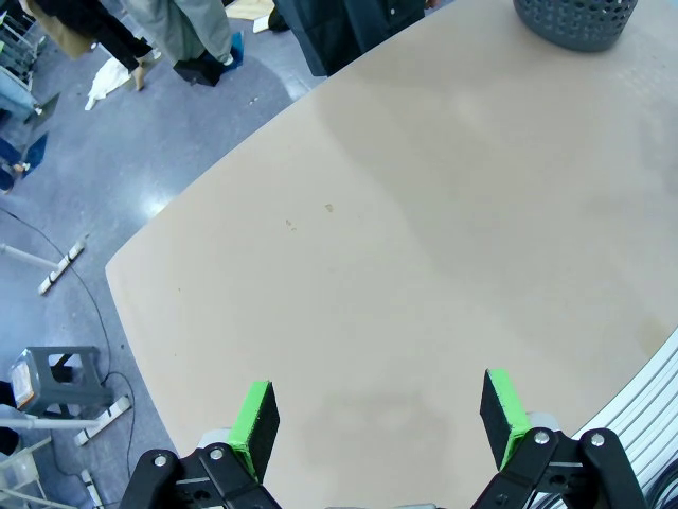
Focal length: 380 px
If I'm looking through this camera, how far away is the surface at (267, 41) in cm?
Answer:
Approx. 186cm
Say the depth of the table at (371, 212). Measure in cm.
Answer:
Approx. 46cm
Which lies at a shorter distance from the camera: the surface at (264, 28) or the surface at (631, 145)?
Answer:
The surface at (631, 145)
Please tell me the depth of the surface at (537, 290) as seen from the camera. Measure in cm.
Answer:
Approx. 39cm
What is the distance between the camera and the surface at (411, 476) in cm?
Answer:
Approx. 37cm
The surface at (30, 239) — depth in cm?
Answer:
Approx. 205cm
